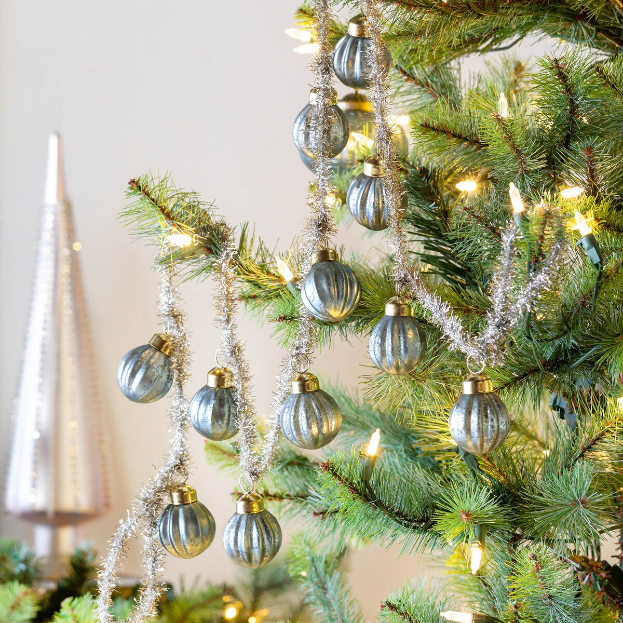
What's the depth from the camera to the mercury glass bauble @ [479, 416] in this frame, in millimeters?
623 millimeters.

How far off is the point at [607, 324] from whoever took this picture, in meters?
0.691 meters.

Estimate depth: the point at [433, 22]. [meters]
0.726 meters.

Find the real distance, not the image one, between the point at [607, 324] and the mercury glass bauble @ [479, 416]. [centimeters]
13.4 centimeters.

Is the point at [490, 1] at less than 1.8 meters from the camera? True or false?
True.

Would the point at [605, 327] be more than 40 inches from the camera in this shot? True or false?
False.

